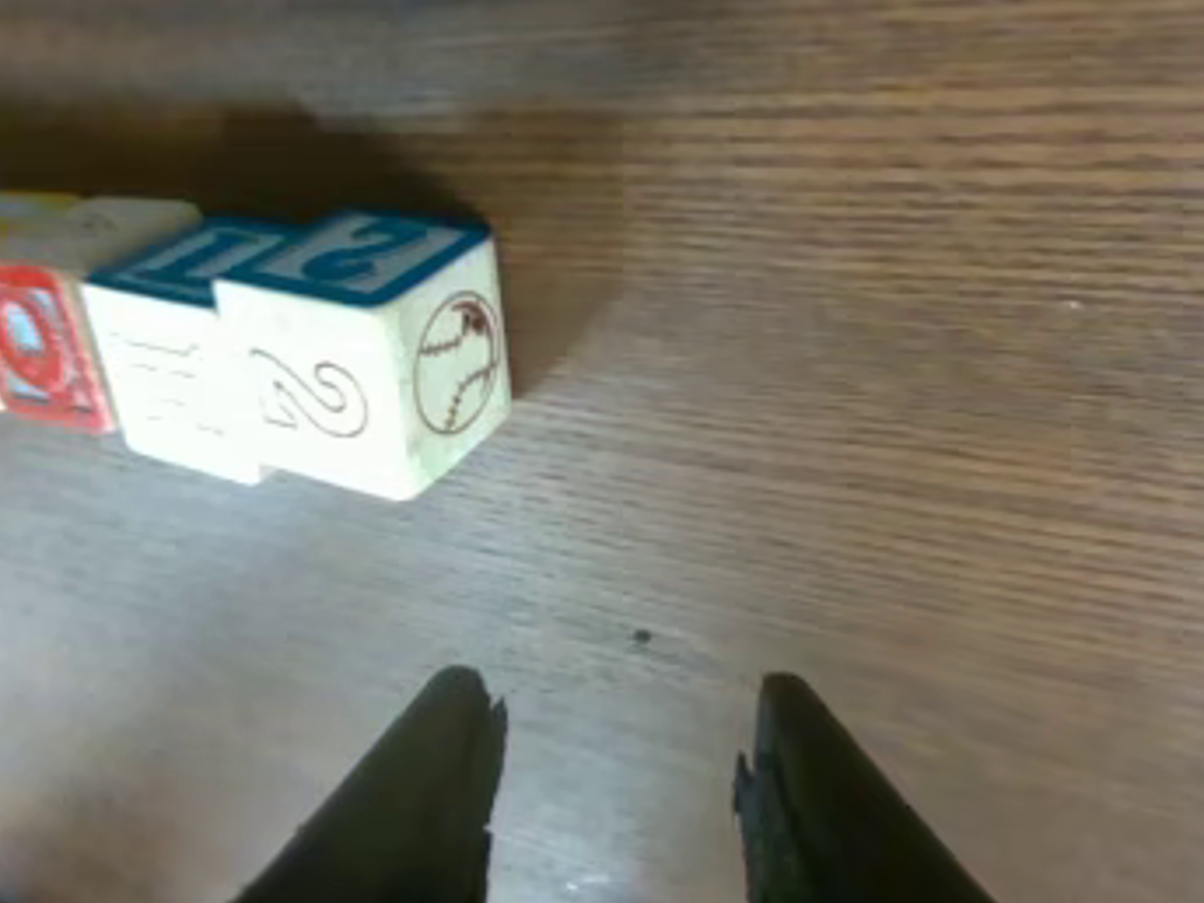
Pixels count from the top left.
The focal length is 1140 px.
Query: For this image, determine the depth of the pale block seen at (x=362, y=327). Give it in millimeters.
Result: It's 149 millimeters away.
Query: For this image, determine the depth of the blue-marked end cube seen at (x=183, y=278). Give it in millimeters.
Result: It's 173 millimeters away.
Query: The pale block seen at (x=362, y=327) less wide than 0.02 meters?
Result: No.
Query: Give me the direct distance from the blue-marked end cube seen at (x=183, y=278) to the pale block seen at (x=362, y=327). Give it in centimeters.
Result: Straight line: 4.1 centimeters.
